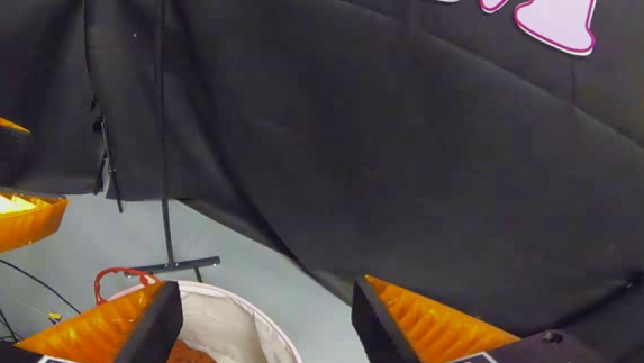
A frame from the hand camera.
The distance from the camera to point [252, 174] is 1.02 m.
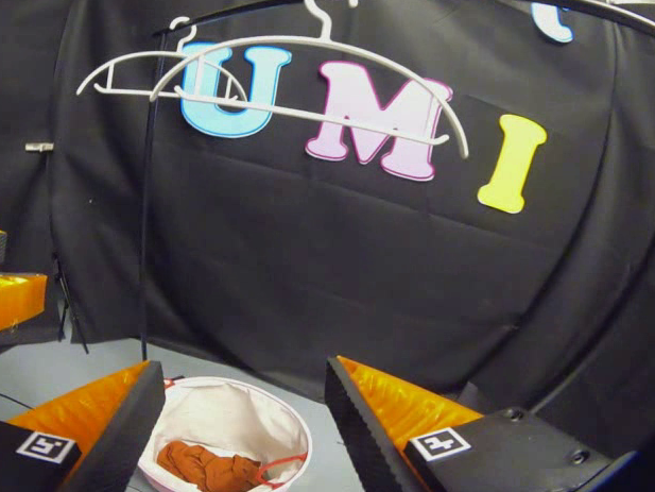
The distance from the camera to point [320, 191] is 0.93 m.
